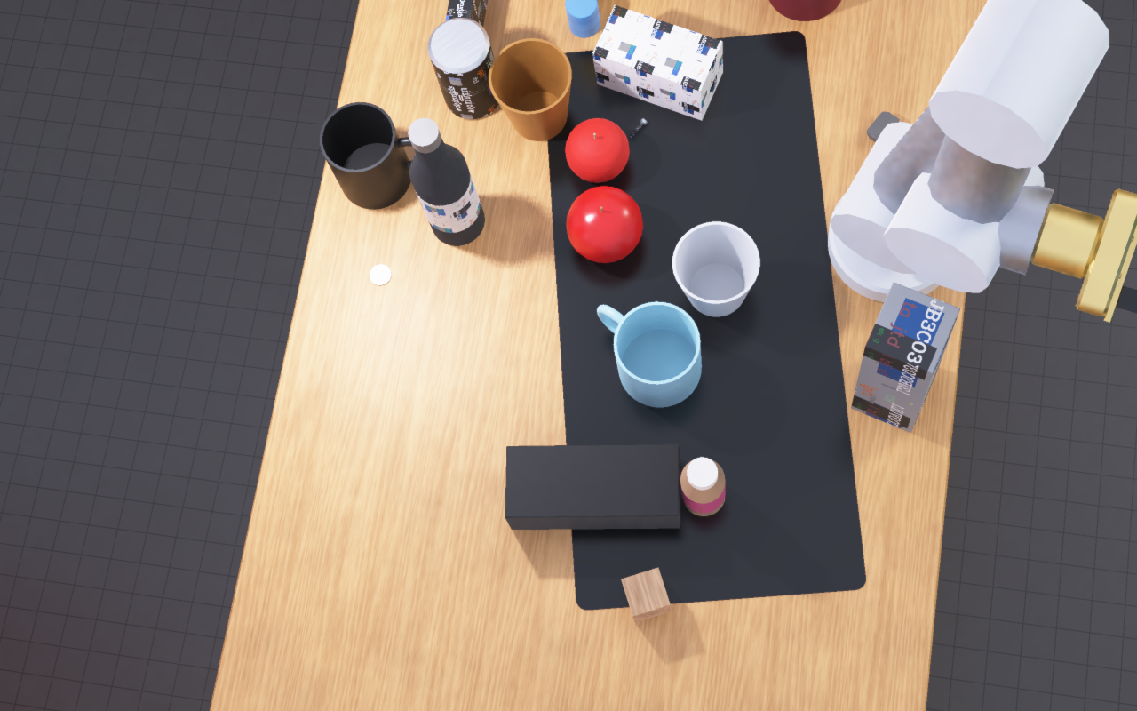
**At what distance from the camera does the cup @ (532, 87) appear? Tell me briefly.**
I'd say 1.98 m.

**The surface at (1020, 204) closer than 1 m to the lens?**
No.

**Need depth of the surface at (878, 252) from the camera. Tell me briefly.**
Maybe 1.79 m.

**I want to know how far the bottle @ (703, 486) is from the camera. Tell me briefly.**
1.74 m from the camera.

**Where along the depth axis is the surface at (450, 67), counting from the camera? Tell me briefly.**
It's roughly 1.88 m from the lens.

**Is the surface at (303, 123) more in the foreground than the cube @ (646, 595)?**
No.

